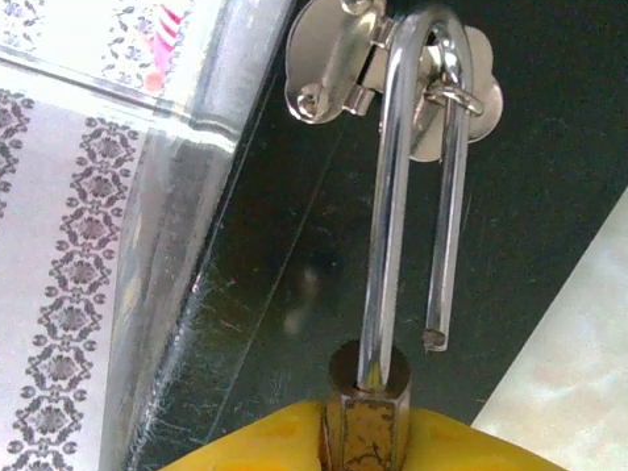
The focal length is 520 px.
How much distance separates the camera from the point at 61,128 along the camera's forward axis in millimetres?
715

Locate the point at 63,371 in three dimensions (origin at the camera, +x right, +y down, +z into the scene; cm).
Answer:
(-30.2, 16.5, 64.0)

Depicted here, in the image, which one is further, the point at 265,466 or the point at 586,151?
the point at 586,151

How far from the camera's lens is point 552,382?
0.418 ft

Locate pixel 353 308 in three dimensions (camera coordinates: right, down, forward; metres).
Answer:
(0.009, 0.016, 0.113)

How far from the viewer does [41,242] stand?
66.6 cm

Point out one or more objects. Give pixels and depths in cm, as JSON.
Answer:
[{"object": "small brass padlock", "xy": [367, 426], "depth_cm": 7.3}]

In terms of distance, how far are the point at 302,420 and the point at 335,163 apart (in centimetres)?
4.8

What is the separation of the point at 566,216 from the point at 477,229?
2.2 cm

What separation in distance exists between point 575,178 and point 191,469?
0.097 metres

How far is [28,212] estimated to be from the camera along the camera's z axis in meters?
0.668

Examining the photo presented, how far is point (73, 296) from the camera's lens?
26.26 inches

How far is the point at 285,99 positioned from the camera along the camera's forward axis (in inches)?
3.77

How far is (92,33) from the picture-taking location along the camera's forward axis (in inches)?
25.15

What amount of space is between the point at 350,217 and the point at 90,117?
2.384 feet

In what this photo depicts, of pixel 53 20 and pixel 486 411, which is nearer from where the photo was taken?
pixel 486 411

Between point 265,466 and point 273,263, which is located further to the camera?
point 273,263

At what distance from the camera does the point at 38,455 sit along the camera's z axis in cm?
60.5
